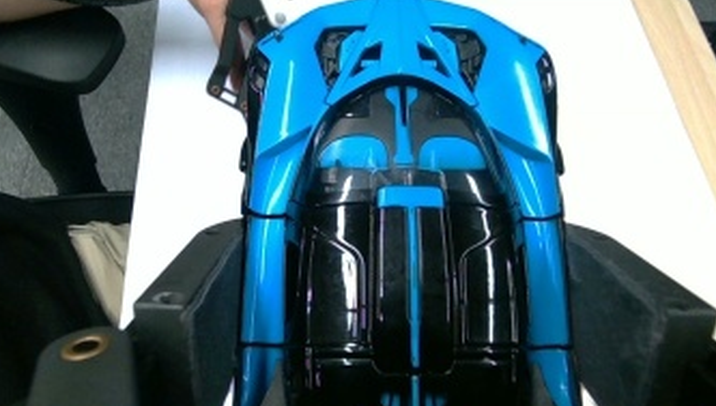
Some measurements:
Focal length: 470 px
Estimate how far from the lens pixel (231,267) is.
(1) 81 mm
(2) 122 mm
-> (1)
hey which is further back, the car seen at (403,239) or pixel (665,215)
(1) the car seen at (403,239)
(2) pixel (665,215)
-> (2)
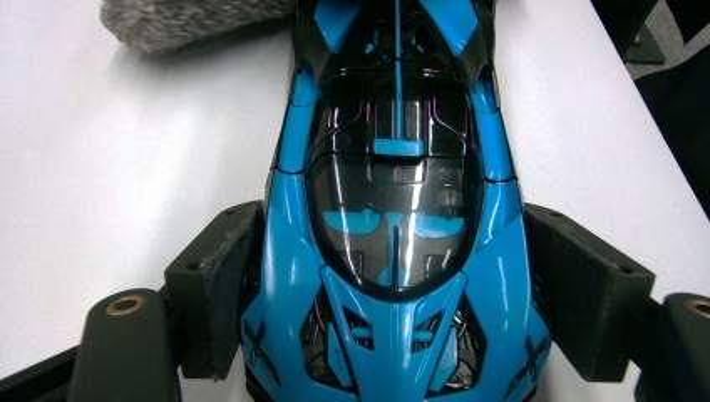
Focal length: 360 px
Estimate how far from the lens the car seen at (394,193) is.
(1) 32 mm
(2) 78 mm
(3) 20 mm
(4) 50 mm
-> (2)
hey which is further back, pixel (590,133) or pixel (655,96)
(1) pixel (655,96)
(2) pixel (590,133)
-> (1)
